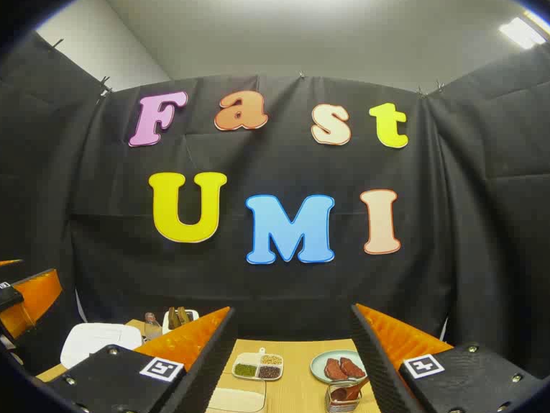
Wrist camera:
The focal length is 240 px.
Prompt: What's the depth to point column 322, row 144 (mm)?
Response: 975 millimeters.

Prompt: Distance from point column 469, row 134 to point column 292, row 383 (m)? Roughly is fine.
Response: 1.35 meters.

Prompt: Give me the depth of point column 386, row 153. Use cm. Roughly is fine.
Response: 99 centimeters.

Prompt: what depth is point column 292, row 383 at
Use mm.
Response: 479 millimeters.

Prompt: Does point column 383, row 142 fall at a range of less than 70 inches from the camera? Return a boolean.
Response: True

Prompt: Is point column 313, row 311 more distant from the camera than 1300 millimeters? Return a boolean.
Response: False

